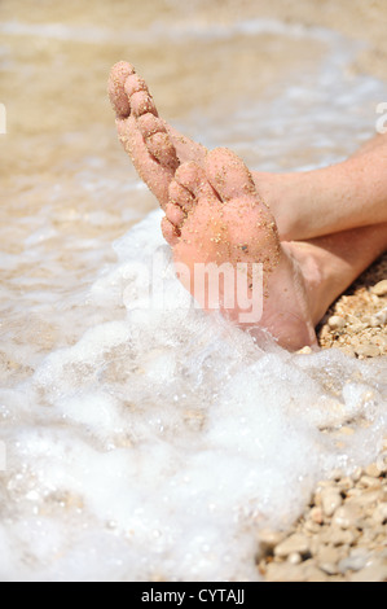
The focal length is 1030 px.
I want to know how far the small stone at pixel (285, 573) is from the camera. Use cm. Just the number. 93.1
